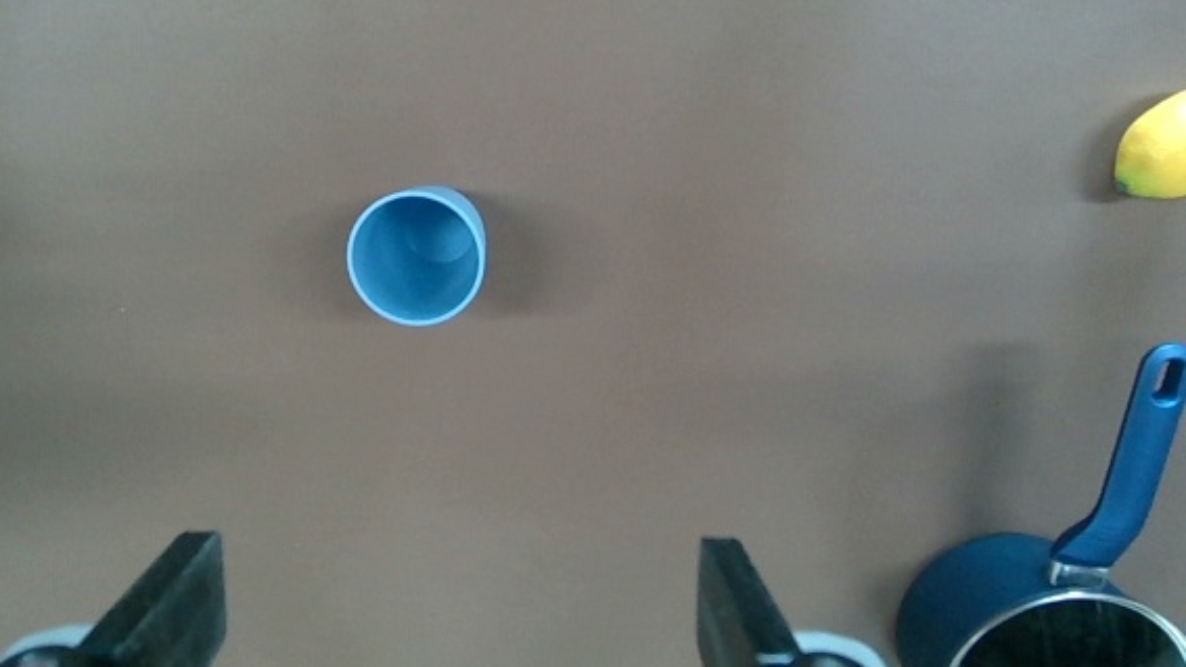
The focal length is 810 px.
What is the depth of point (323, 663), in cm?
64.4
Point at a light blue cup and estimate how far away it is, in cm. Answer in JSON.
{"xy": [417, 254], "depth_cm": 56.8}
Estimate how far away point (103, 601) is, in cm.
63.9
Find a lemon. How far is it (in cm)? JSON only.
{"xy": [1151, 153], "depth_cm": 50.0}
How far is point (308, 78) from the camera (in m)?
0.55
